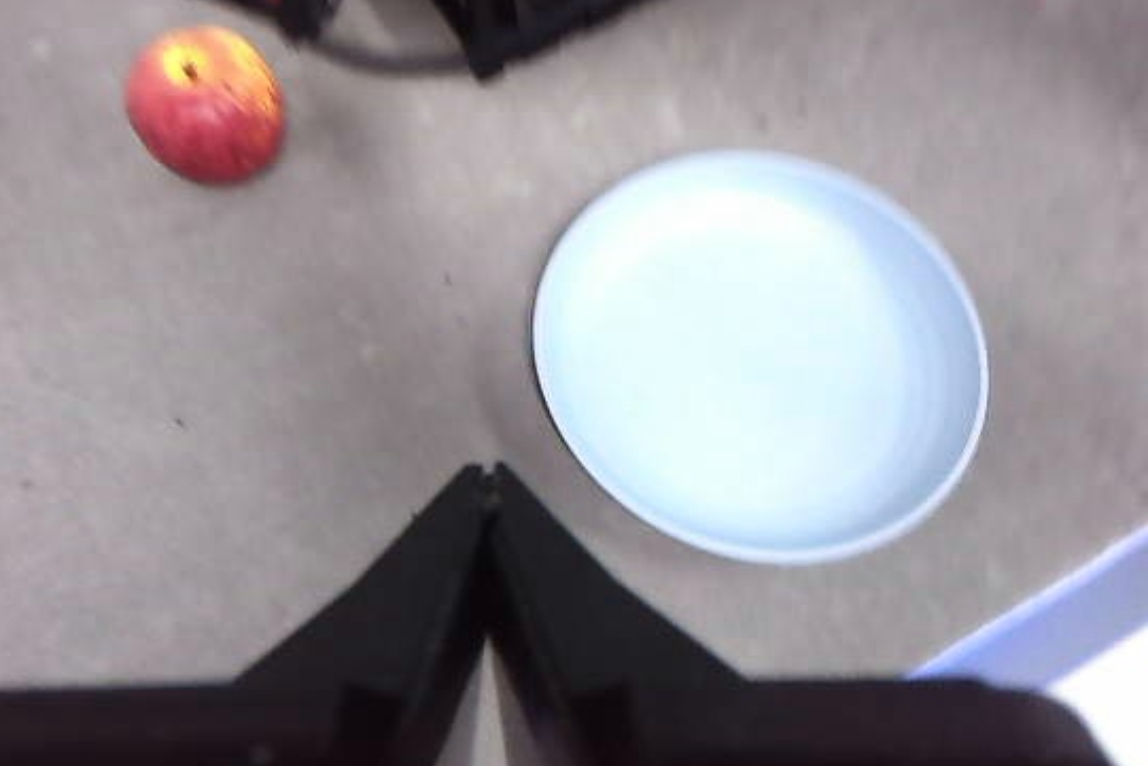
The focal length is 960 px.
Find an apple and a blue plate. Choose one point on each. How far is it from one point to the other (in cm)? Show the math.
Apple: pixel (202, 92), depth ≈ 47.0 cm
Blue plate: pixel (762, 353), depth ≈ 44.8 cm
Difference across the image ≈ 29.5 cm
Depth difference = 47.0 - 44.8 = 2.2 cm
Distance = √(difference across the image² + depth difference²) = √(29.5² + 2.2²) = 29.6 cm
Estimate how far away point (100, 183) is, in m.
0.52
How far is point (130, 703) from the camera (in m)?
0.06
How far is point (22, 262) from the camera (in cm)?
50.1
